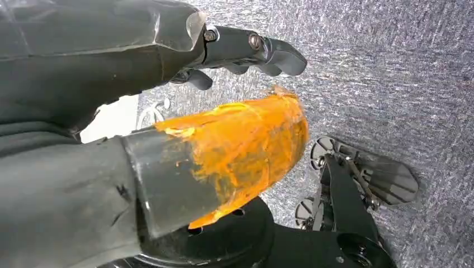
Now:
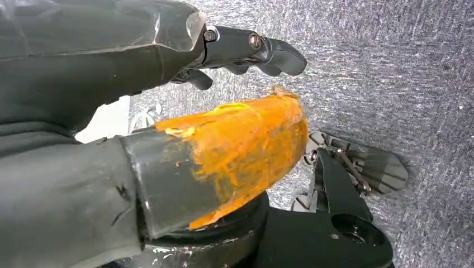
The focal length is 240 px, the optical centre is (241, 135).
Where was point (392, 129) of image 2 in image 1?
[404, 139]
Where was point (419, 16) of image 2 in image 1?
[440, 23]
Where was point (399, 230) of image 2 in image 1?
[405, 242]
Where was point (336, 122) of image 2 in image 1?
[345, 128]
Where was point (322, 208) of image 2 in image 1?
[328, 222]
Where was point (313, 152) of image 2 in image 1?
[321, 158]
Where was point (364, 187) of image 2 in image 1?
[372, 201]
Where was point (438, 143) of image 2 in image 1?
[452, 156]
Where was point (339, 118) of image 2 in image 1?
[349, 124]
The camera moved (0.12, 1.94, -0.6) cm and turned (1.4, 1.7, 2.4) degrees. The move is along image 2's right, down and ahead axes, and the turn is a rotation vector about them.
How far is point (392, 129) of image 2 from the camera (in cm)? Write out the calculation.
Match in image 1: (404, 139)
Lens distortion: small
Corrected for the turn = (404, 139) rotated by (-1.4, -1.7, -2.4) degrees = (394, 138)
Disparity in y = 138 - 129 = 9 px, too small to triangulate
Estimated depth ≈ 53.0 cm
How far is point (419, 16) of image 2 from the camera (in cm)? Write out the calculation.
Match in image 1: (440, 23)
Lens distortion: small
Corrected for the turn = (440, 23) rotated by (-1.4, -1.7, -2.4) degrees = (422, 25)
Disparity in y = 25 - 16 = 9 px, too small to triangulate
Estimated depth ≈ 48.4 cm
